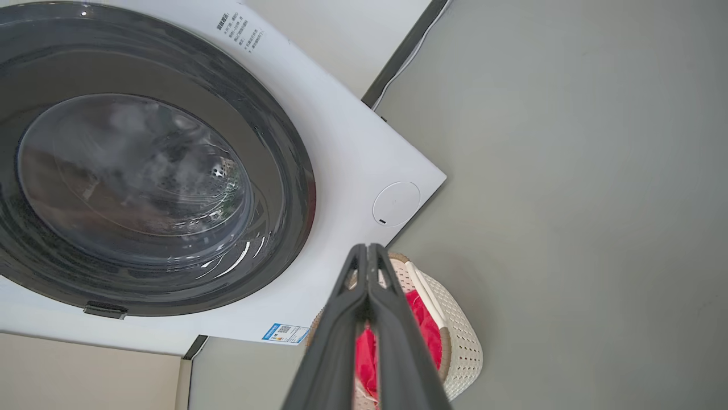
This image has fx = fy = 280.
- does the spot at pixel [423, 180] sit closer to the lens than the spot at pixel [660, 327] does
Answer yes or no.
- no
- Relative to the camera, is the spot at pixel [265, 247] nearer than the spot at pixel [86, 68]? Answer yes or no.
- no
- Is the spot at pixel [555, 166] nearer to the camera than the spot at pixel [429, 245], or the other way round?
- the spot at pixel [555, 166]
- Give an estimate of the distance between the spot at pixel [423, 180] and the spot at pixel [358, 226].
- 15.4 cm
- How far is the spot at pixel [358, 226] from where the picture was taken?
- 55.8 cm
